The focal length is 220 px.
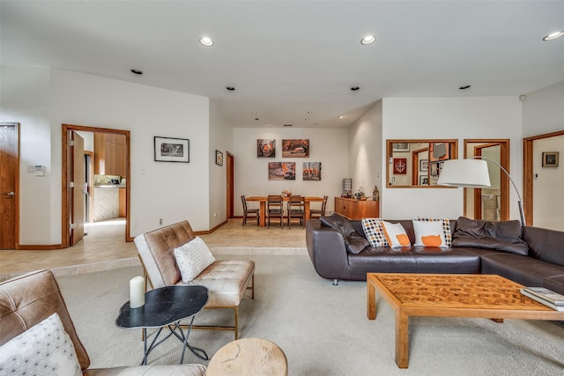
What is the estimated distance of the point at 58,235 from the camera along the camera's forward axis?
12.0 ft

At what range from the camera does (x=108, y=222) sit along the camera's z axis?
625cm

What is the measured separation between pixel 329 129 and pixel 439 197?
380 cm

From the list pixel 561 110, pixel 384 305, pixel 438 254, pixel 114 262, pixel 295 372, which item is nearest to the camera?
pixel 295 372

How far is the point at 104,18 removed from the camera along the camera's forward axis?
2449 mm

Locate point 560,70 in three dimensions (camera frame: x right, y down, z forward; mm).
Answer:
(4379, -1860, 3543)

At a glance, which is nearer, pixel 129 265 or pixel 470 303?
pixel 470 303

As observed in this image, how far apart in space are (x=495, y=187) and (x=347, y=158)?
378cm

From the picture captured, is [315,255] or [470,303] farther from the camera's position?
[315,255]

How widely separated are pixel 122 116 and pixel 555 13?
605 centimetres

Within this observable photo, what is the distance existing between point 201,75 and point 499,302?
4.49 meters

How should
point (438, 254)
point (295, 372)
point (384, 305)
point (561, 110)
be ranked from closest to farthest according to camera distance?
point (295, 372)
point (384, 305)
point (438, 254)
point (561, 110)

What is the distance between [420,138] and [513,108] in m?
1.90

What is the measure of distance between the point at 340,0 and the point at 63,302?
3.08m

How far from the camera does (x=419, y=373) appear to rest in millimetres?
1424

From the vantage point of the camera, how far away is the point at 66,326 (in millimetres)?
1022

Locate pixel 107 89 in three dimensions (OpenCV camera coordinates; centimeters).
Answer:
(-307, -174, 396)

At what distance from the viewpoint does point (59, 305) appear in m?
1.04

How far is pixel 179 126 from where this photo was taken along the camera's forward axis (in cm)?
457

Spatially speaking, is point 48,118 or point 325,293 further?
point 48,118

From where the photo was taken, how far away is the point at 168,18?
2449 mm

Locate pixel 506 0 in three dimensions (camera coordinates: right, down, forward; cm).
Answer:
(218, -182, 218)

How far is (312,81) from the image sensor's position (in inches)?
156
